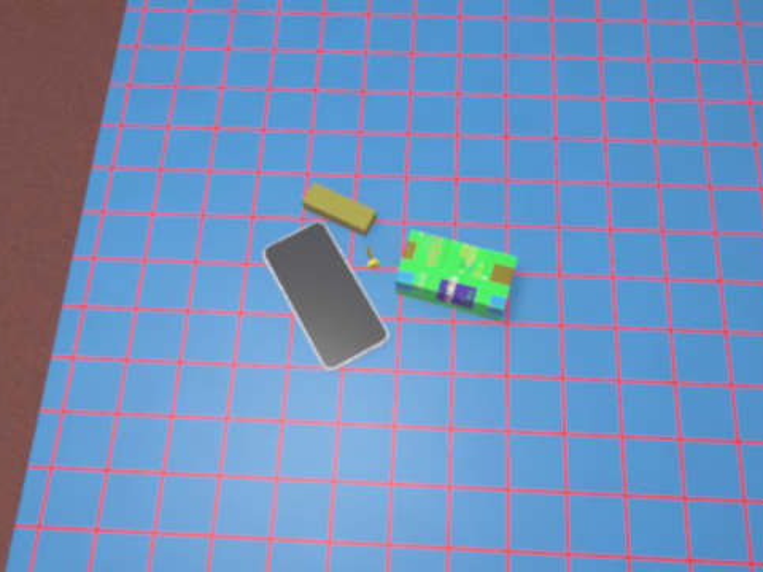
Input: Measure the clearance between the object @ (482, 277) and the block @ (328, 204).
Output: ~4.7 cm
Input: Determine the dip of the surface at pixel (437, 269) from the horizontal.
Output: ~0 degrees
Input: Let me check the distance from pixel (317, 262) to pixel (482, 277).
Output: ~17.4 cm
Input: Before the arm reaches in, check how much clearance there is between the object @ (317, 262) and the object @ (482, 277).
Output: ~2.8 cm
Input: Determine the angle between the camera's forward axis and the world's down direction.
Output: ~21 degrees
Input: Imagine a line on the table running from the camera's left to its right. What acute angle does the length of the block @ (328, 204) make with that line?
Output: ~28 degrees
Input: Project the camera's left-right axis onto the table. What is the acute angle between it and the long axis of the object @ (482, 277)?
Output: ~17 degrees
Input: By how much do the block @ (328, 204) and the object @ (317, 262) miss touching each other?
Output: ~0.7 cm
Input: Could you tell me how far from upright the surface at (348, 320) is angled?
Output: ~90 degrees
